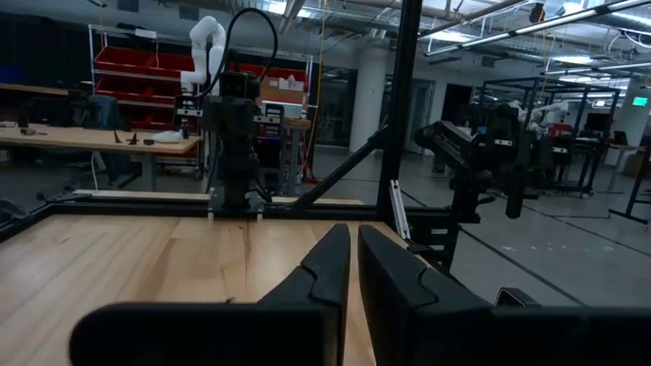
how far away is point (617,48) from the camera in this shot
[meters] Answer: Around 5.025 m.
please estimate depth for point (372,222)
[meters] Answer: It's about 0.810 m away.
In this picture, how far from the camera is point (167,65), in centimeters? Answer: I'd say 378.1 cm.
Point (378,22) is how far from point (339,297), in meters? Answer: About 5.709 m.
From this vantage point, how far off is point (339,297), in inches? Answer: Somewhere near 2.4 in.
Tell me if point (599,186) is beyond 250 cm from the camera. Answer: Yes
